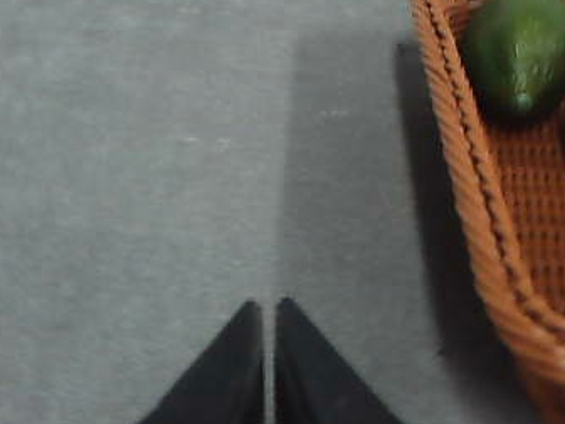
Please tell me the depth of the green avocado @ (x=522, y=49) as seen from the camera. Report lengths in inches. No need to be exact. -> Approx. 14 inches
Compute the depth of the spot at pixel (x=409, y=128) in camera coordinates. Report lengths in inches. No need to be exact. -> Approx. 16 inches
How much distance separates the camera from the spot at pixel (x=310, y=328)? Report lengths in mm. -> Approx. 112 millimeters
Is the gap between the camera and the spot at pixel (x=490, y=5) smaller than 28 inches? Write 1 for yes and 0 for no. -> 1
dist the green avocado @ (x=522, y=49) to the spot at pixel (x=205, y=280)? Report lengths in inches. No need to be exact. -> Approx. 7 inches
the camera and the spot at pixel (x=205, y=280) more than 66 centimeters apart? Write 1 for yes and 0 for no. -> 0
